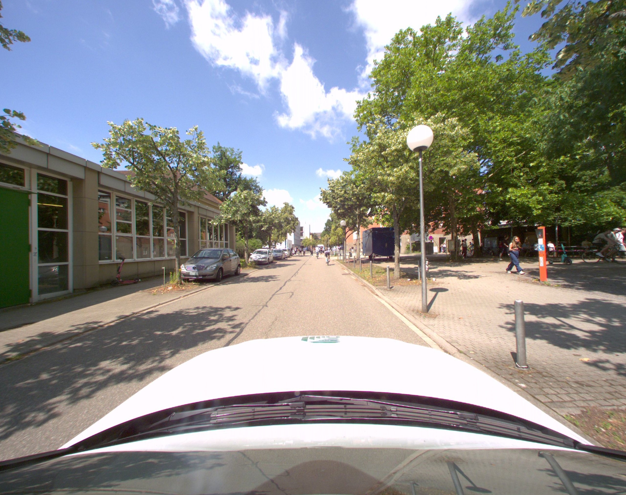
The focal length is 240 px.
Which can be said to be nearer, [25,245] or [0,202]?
[0,202]

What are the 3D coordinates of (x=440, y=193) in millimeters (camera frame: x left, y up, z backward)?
(-9682, 4006, -17742)

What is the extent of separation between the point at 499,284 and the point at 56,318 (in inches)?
481

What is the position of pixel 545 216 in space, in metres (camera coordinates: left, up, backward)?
(-17.01, 2.27, -17.02)

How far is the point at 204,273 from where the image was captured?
10.6 m

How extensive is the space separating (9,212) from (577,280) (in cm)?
1761

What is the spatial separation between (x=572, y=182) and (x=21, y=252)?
1450 inches

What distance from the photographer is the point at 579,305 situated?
4899 mm

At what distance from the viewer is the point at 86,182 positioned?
9001 millimetres

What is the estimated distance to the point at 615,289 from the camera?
6.19m

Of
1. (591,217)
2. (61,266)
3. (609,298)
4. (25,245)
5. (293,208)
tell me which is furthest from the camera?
(293,208)

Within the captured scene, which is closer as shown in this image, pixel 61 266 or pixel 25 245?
pixel 25 245

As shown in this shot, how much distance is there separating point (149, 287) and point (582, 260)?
23655 mm

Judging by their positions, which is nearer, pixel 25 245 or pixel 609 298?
pixel 609 298

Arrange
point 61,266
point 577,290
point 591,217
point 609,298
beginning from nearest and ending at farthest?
1. point 609,298
2. point 577,290
3. point 61,266
4. point 591,217

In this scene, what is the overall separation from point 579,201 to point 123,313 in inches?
951

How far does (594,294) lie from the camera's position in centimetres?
569

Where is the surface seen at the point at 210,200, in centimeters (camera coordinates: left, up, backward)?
(1322, 605, -3098)

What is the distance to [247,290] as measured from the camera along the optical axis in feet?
28.3

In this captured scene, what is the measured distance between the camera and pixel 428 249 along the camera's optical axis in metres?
34.9

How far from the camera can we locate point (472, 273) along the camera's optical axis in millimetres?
10073

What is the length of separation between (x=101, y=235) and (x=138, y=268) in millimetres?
2347

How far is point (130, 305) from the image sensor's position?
6.73 m
